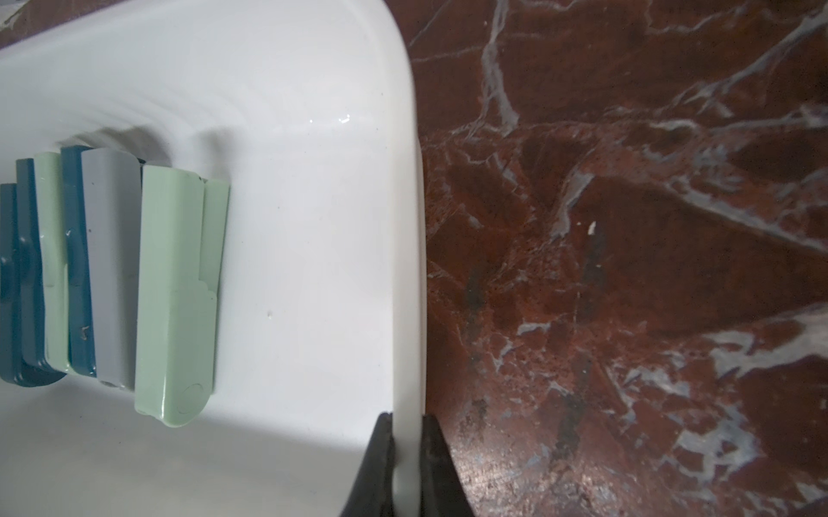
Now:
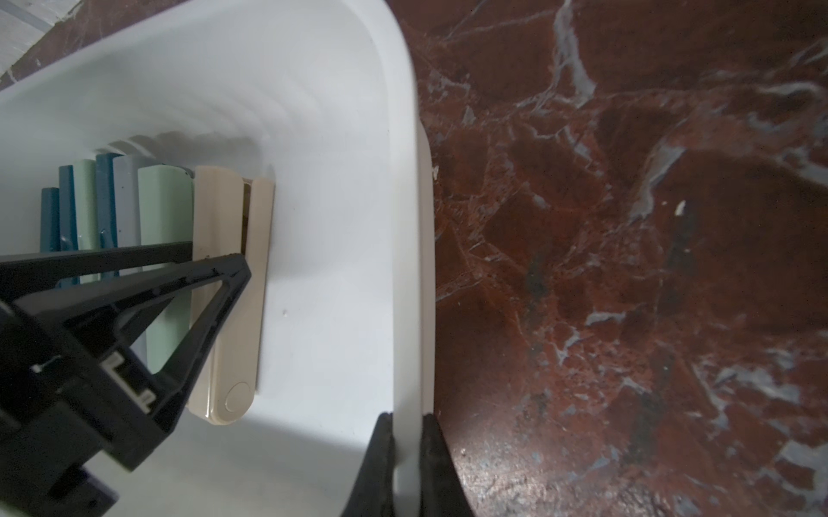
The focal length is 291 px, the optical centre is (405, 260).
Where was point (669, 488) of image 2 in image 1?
[590, 479]
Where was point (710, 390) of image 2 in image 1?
[620, 389]
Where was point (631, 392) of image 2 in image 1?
[557, 394]
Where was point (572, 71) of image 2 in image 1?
[499, 103]
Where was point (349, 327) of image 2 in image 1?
[303, 344]
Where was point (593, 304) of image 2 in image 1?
[522, 315]
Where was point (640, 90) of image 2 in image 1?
[555, 122]
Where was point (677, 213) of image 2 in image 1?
[589, 233]
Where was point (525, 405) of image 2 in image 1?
[467, 411]
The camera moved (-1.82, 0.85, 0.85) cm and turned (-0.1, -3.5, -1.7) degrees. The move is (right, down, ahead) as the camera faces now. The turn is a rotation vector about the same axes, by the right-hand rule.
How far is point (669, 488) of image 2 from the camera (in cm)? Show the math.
Match in image 1: (590, 479)
Lens distortion: small, but non-square pixels can throw off triangulation
Estimated depth ≈ 11.8 cm
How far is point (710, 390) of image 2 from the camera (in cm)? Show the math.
Match in image 1: (620, 389)
Lens distortion: small
With the camera's turn undone = (620, 389) rotated by (0.1, 3.5, 1.7) degrees = (644, 402)
Parallax in x = 644 - 710 = -66 px
Pixels from centre = 644 - 405 = 239 px
Depth = (focal length × move right - pixels from centre × move ahead) / parallax = (291 × (-1.82) - 239 × 0.85) / (-66) = (-529.62 - 203.15) / (-66) = -732.77 / (-66) = 11.1 cm
